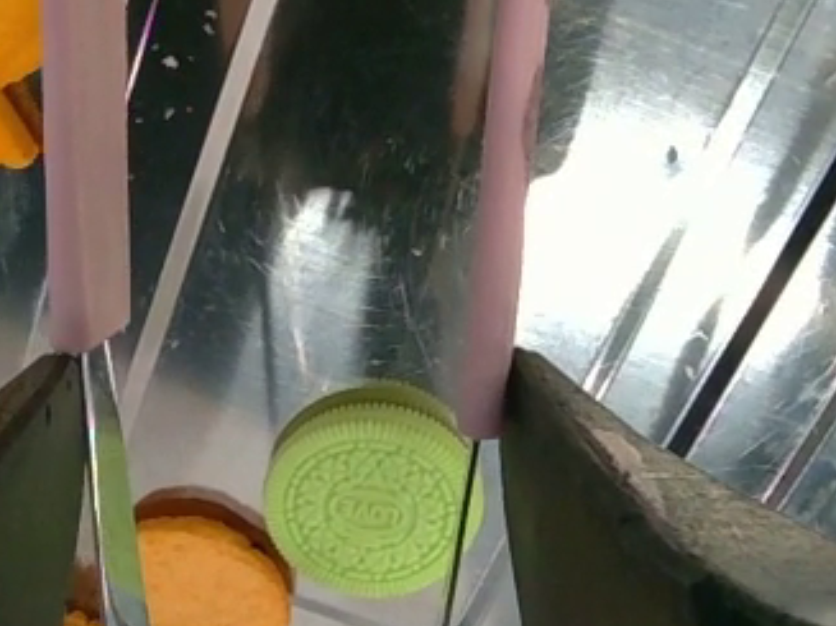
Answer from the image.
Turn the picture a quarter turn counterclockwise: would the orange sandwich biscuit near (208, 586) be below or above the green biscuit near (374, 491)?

Below

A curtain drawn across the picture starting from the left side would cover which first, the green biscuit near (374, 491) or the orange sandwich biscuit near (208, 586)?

The orange sandwich biscuit

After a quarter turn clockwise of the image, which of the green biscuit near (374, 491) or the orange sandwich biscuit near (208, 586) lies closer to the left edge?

The orange sandwich biscuit

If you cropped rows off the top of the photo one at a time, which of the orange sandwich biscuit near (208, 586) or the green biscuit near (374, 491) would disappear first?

The green biscuit

